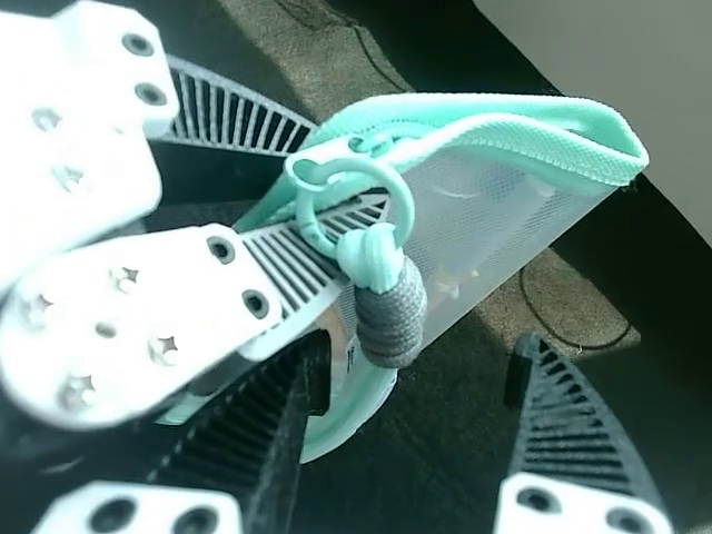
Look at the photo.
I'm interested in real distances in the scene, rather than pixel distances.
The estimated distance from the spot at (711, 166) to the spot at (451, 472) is 28 cm.
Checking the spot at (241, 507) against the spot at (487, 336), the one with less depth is the spot at (241, 507).
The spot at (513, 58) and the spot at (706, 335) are 29 cm apart.
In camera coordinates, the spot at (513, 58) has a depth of 48 cm.
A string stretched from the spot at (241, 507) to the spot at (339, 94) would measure 38 cm.
